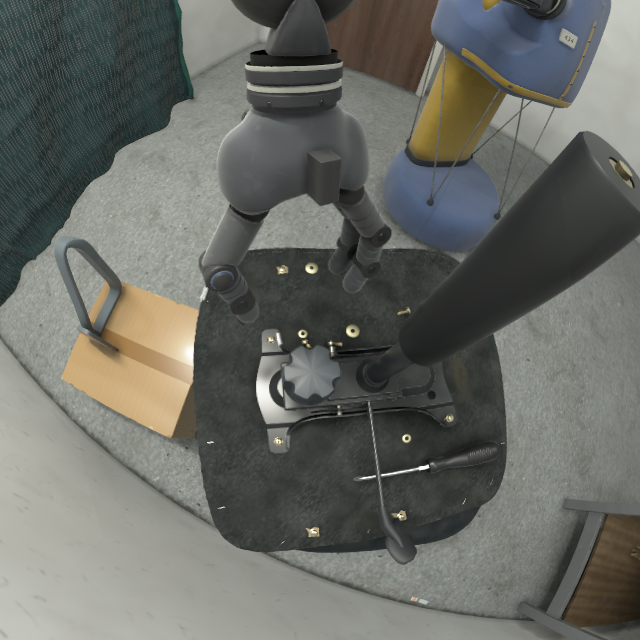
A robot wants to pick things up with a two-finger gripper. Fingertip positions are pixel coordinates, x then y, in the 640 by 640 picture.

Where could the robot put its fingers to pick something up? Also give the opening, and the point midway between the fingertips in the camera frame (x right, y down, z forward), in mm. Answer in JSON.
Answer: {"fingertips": [[438, 448], [442, 474]], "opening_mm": 42, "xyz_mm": [188, 221, 443]}

